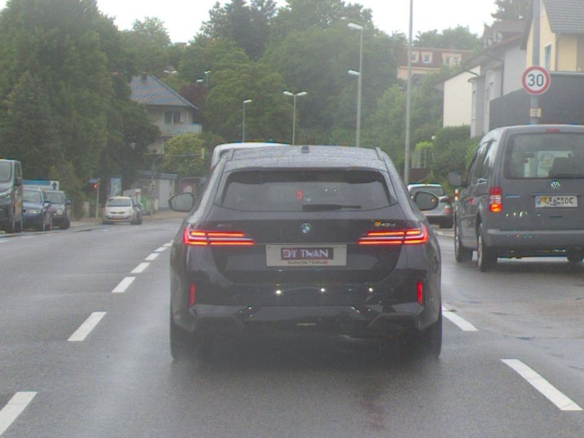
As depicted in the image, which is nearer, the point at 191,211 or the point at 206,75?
the point at 206,75

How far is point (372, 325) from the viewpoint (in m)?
14.4

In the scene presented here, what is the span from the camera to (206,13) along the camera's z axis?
46.9 feet

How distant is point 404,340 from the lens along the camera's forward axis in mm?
14363

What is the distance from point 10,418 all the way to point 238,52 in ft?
10.0

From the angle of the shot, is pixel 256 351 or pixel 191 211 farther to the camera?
pixel 191 211

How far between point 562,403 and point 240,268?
2.39 metres

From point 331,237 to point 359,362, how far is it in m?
0.82

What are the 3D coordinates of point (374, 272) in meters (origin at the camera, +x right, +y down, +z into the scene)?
(0.53, 0.34, 14.43)

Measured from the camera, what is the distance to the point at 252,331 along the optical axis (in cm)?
1441

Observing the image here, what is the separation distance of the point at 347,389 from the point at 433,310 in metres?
0.75

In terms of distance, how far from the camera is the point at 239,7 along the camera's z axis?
14.3 metres

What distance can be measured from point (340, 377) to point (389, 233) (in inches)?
38.2

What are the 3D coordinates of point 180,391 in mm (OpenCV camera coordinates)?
(-705, 1086, 14249)

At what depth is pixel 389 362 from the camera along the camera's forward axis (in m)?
14.4

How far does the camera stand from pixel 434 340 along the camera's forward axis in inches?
563

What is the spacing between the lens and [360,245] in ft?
46.9

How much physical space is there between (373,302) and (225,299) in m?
0.94

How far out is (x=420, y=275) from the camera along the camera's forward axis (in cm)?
1434

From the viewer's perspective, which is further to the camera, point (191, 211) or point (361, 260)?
point (191, 211)

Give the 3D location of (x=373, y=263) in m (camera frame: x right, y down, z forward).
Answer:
(0.52, 0.29, 14.37)
